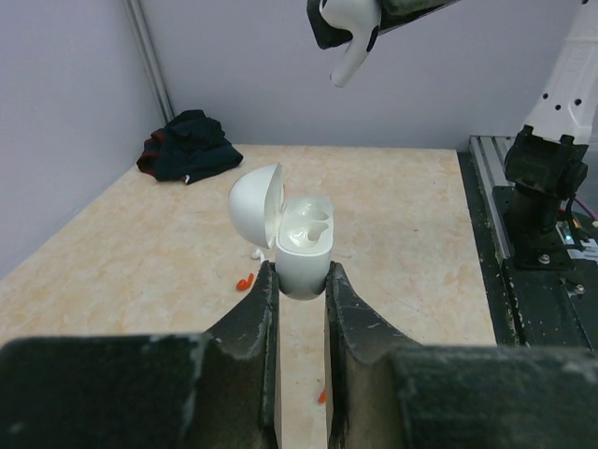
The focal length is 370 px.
Prompt: How far is the charging case at <305, 245> from me, looking through this camera? Use inches. Roughly is fine. Write numbers in words.
Response: Five inches

Prompt: Could you work out the distance between the charging case at <305, 245> and pixel <179, 38>? Use inches. Roughly is fine. Write numbers in words.
Response: Thirty-three inches

Prompt: Pixel <16, 129> and pixel <179, 38>: how much farther off is the second one? Use inches. Roughly is fine. Write numbers in words.
Response: Nine inches

Prompt: Compute the norm of the vector from pixel <64, 204> to pixel <55, 137>. Use inches. Roughly is fine. Write numbers in words.
Response: Five inches

Prompt: Give me the depth of pixel <64, 204>. Use inches. Roughly is fine. Write numbers in words.
Response: Twenty-six inches

